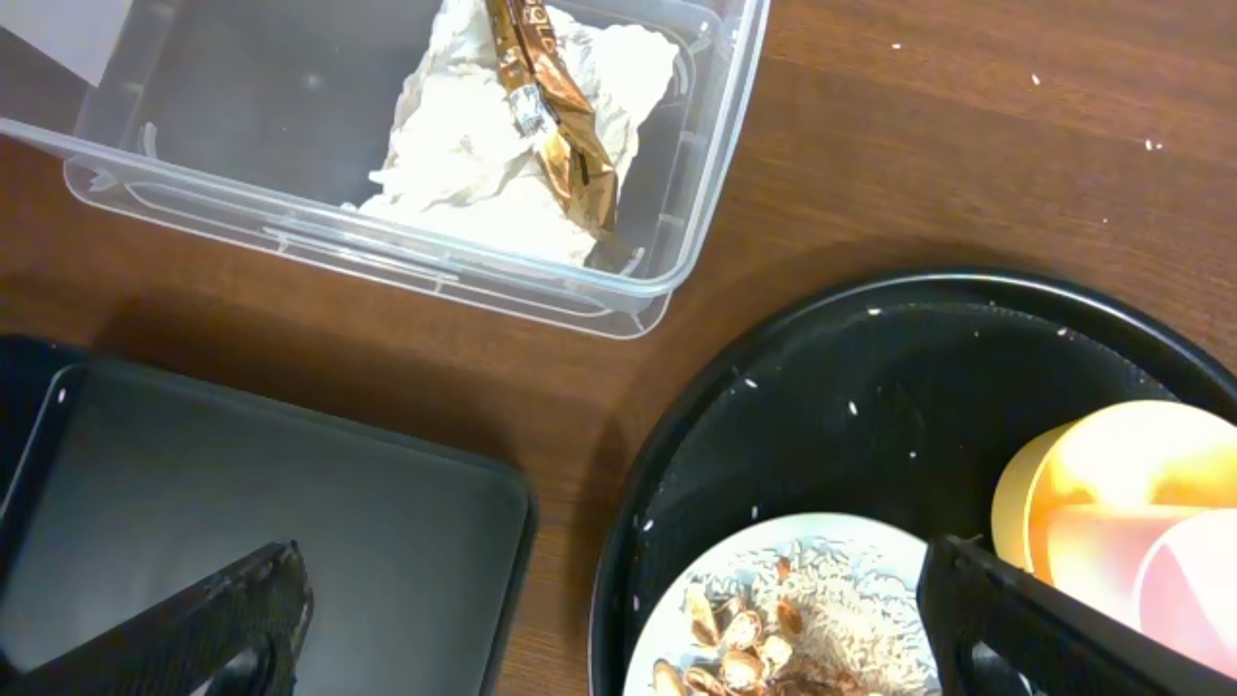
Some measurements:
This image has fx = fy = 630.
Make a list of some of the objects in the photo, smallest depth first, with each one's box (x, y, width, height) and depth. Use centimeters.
pink cup: [1133, 510, 104, 169]; 22.5 cm
pistachio shell: [756, 636, 36, 41]; 28.9 cm
pistachio shell: [721, 611, 41, 39]; 29.3 cm
yellow cup: [992, 402, 245, 182]; 29.3 cm
pistachio shell: [686, 584, 33, 64]; 29.5 cm
gold foil wrapper: [487, 0, 145, 273]; 29.7 cm
white plate: [622, 512, 304, 184]; 29.8 cm
black rectangular tray: [0, 338, 537, 356]; 30.7 cm
crumpled white tissue: [360, 0, 318, 265]; 31.0 cm
black round tray: [590, 269, 647, 427]; 32.0 cm
clear plastic container: [0, 0, 767, 338]; 33.4 cm

